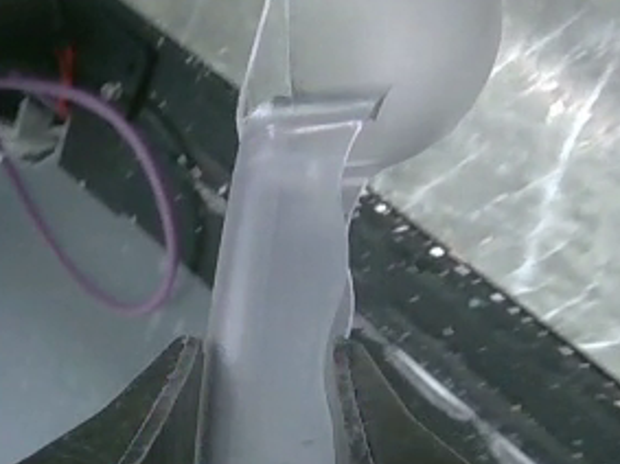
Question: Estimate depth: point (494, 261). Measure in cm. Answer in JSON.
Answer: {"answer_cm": 42.9}

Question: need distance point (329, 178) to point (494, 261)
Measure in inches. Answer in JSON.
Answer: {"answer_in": 11.6}

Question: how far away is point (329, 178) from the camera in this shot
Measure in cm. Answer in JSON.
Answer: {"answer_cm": 14.9}

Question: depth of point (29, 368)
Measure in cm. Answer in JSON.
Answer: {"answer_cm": 66.5}

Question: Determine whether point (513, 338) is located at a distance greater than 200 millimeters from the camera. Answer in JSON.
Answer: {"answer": true}

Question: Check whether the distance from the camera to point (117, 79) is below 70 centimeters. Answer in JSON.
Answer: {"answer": true}

